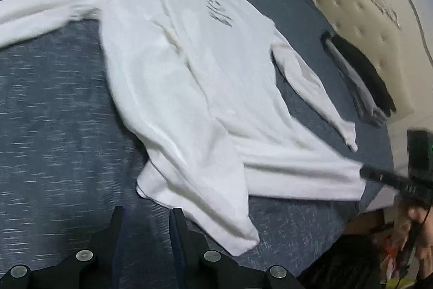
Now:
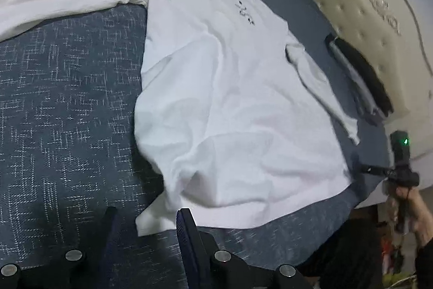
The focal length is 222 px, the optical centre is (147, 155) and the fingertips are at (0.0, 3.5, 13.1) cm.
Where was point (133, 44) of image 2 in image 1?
[82, 65]
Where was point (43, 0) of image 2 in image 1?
out of view
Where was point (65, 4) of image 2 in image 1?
[15, 30]
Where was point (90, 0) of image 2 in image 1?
[39, 23]
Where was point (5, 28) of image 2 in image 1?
out of view
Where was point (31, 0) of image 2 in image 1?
out of view
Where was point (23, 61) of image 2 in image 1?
out of view
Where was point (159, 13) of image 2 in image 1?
[115, 25]
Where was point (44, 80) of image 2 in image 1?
out of view
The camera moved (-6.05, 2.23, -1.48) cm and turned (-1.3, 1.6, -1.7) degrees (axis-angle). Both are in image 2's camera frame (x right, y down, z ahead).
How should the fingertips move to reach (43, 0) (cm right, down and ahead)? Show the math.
Match in image 1: out of view, so can't triangulate
Depth by eye ~ 19.7 cm
Right of the camera ~ -12.5 cm
Down from the camera ~ -18.6 cm
From the fingertips = (right, down, depth) - fingertips = (-12.5, -18.6, 19.7) - (0.0, 3.5, 13.1) = (-12.5, -22.1, 6.6) cm
If I closed now, would that point be between the fingertips? no
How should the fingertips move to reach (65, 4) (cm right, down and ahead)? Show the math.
Match in image 1: (15, 30)
Lens distortion: too large to triangulate
Depth by eye ~ 20.8 cm
Right of the camera ~ -9.8 cm
Down from the camera ~ -18.2 cm
From the fingertips = (right, down, depth) - fingertips = (-9.8, -18.2, 20.8) - (0.0, 3.5, 13.1) = (-9.8, -21.7, 7.7) cm
If I closed now, would that point be between the fingertips? no
